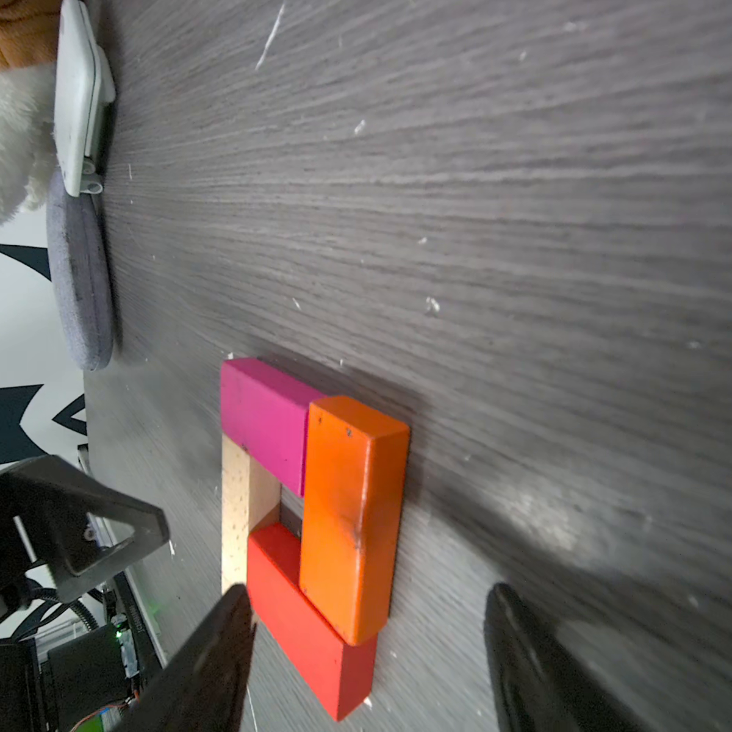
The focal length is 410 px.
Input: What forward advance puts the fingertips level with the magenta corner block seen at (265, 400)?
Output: In the pointing direction, the distance still to close between the jaws and the magenta corner block seen at (265, 400) is 5.7 centimetres.
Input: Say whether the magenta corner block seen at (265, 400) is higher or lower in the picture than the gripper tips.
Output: The magenta corner block seen at (265, 400) is higher in the picture.
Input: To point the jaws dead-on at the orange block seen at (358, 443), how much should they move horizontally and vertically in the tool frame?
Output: The alignment correction needed for the orange block seen at (358, 443) in the end effector's frame is 0.5 centimetres left and 2.5 centimetres up.
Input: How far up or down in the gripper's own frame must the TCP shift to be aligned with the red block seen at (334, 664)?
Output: The TCP, moving up or down in the gripper frame to center on the red block seen at (334, 664), needs to go 4.1 centimetres down.
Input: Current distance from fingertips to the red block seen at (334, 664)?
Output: The red block seen at (334, 664) sits 4.4 centimetres from the gripper's fingertips.
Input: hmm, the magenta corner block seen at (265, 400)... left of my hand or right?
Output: Relative to the end effector, the magenta corner block seen at (265, 400) falls on the left.
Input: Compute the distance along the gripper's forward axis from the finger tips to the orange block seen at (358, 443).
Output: Only counting the approach direction, the orange block seen at (358, 443) is forward of the fingertip plane by 2.4 centimetres.
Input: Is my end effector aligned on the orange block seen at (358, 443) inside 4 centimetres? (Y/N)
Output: Y
